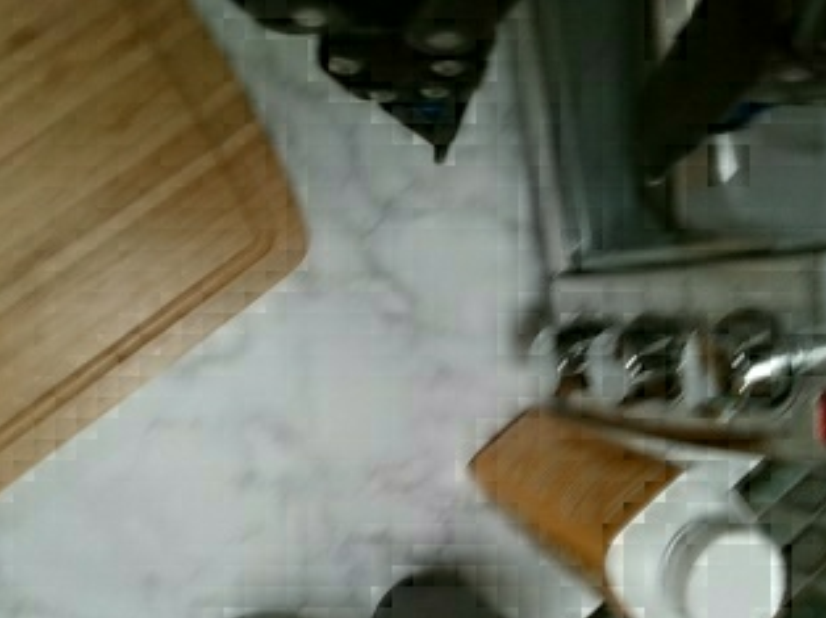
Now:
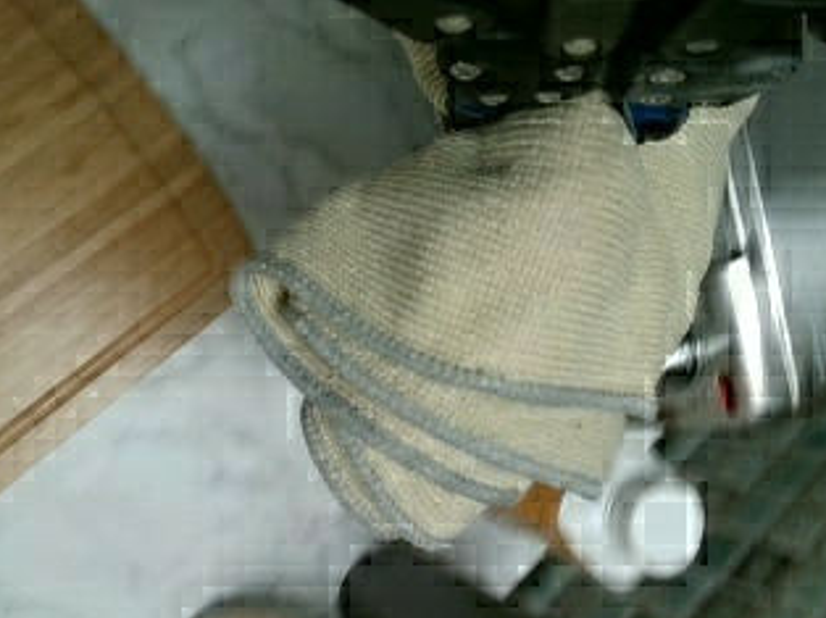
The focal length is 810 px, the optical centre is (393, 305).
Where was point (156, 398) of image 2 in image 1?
[196, 379]
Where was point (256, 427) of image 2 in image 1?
[300, 416]
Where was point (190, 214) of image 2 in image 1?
[240, 179]
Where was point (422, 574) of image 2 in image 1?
[463, 597]
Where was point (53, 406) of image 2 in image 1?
[83, 384]
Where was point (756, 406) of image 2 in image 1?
out of view
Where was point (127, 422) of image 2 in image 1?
[165, 402]
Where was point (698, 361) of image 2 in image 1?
[794, 374]
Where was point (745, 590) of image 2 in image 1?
out of view
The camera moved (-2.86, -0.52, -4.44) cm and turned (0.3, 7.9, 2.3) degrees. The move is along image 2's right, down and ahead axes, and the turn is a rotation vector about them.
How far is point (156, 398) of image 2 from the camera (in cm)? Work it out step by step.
Same point in image 1: (196, 379)
Lens distortion: small
With the camera's turn undone = (196, 379) rotated by (-0.3, -7.9, -2.3) degrees = (76, 397)
Shift in x = 76 − 156 = -80 px
Pixels from centre = 76 − 393 = -317 px
Depth = (focal length × move right − pixels from centre × move ahead) ÷ shift = (810 × (-2.86) − (-317) × (-4.44)) ÷ (-80) = (-2316.6 − 1407.48) ÷ (-80) = -3724.08 ÷ (-80) = 46.6 cm
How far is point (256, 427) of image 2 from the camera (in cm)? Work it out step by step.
Same point in image 1: (300, 416)
Lens distortion: small
With the camera's turn undone = (300, 416) rotated by (-0.3, -7.9, -2.3) degrees = (189, 429)
Shift in x = 189 − 256 = -67 px
Pixels from centre = 189 − 393 = -204 px
Depth = (focal length × move right − pixels from centre × move ahead) ÷ shift = (810 × (-2.86) − (-204) × (-4.44)) ÷ (-67) = (-2316.6 − 905.76) ÷ (-67) = -3222.36 ÷ (-67) = 48.1 cm
